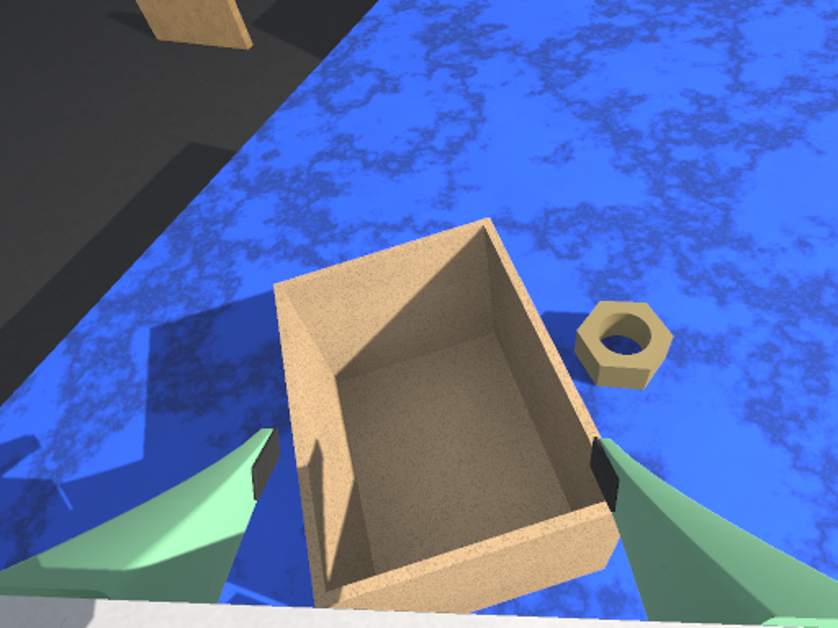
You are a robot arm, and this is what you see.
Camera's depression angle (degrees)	53
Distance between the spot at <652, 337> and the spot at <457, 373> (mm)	97
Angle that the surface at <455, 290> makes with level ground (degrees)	90
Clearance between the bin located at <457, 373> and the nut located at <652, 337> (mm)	32
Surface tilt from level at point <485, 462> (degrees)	0
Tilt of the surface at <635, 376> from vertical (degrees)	1
